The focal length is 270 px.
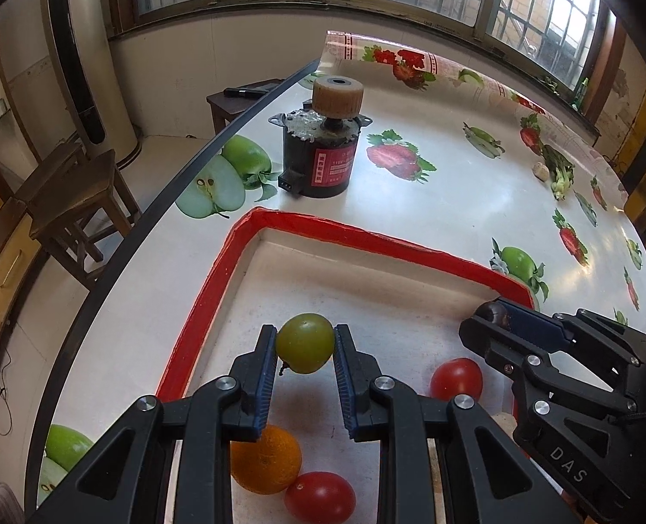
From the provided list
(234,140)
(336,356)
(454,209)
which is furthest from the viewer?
(454,209)

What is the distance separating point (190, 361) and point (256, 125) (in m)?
0.205

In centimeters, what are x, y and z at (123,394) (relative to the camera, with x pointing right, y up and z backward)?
(-11.0, -7.4, -10.3)

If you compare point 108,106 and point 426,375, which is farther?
point 108,106

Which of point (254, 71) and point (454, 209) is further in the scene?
point (254, 71)

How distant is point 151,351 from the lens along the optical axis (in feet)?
0.397

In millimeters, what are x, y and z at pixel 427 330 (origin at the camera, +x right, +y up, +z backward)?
(67, -43, -156)

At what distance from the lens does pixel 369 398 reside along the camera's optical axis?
2.92 inches

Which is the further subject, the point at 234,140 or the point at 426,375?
the point at 234,140

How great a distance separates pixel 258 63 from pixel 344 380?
4.578 feet

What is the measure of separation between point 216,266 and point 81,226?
138.2 cm

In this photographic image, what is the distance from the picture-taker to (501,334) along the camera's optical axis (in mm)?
105

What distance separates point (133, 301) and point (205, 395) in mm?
96

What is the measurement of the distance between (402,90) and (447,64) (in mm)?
95

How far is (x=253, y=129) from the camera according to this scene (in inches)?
8.40

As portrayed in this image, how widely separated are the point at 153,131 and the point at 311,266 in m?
1.984

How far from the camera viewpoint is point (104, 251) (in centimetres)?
95.7

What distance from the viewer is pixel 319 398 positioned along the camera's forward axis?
0.420 ft

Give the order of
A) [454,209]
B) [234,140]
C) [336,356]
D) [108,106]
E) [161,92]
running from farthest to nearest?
1. [161,92]
2. [108,106]
3. [454,209]
4. [234,140]
5. [336,356]

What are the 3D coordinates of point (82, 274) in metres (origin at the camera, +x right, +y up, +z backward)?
(-0.945, -0.048, -0.728)

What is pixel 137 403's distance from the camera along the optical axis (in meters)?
0.058

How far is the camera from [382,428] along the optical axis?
66mm

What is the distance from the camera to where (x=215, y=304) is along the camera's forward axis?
13.3cm
